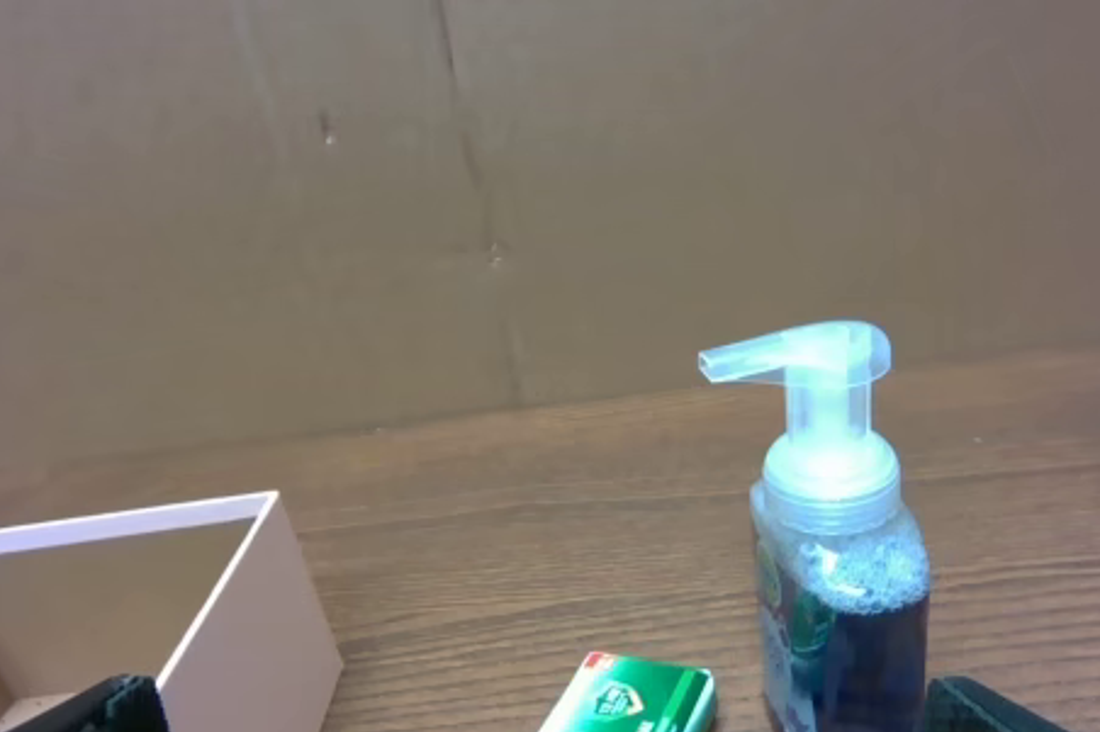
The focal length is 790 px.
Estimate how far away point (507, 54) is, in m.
0.53
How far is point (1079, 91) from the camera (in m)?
0.49
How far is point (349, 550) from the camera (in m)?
0.49
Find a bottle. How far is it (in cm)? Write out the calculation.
Pixel: (835, 531)
Endpoints: (758, 586), (925, 552)
Apparent size = √((925 − 758)² + (586 − 552)²) = 170 px
Actual size ≈ 5.3 cm
Depth = focal length × actual size ÷ apparent size = 790 × 5.3 ÷ 170 = 24.6 cm
